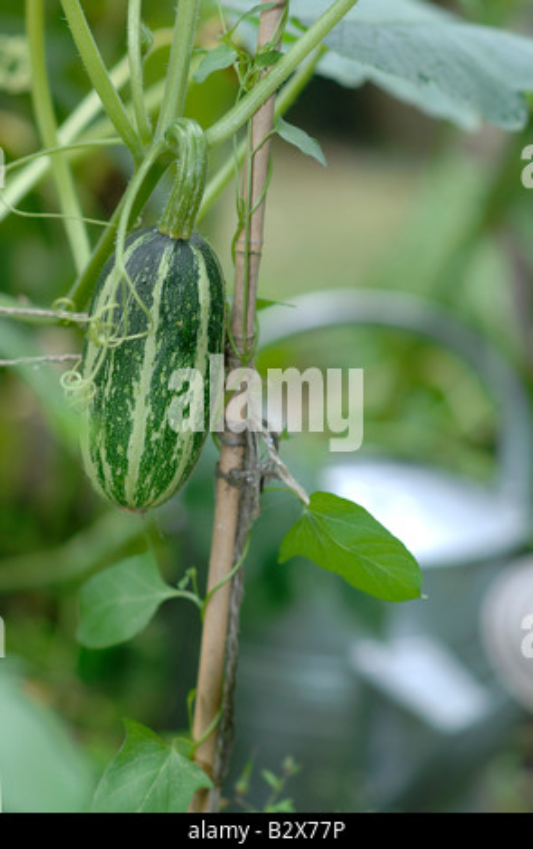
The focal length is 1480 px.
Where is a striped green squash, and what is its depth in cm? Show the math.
Location: (150, 371)
Endpoints: (129, 508), (176, 241)
Apparent size = sqrt((176 - 129)**2 + (508 - 241)**2) = 271 px
True size ~ 12.8 cm
Depth = focal length * true size / apparent size = 1480 * 12.8 / 271 = 69.9 cm
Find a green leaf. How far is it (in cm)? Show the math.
Location: (353, 548)
Endpoints: (300, 519), (420, 587)
Apparent size = sqrt((420 - 300)**2 + (587 - 519)**2) = 138 px
True size ~ 6.6 cm
Depth = focal length * true size / apparent size = 1480 * 6.6 / 138 = 70.8 cm
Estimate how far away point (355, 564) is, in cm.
71.7
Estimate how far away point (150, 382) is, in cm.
69.0
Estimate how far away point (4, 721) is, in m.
0.55
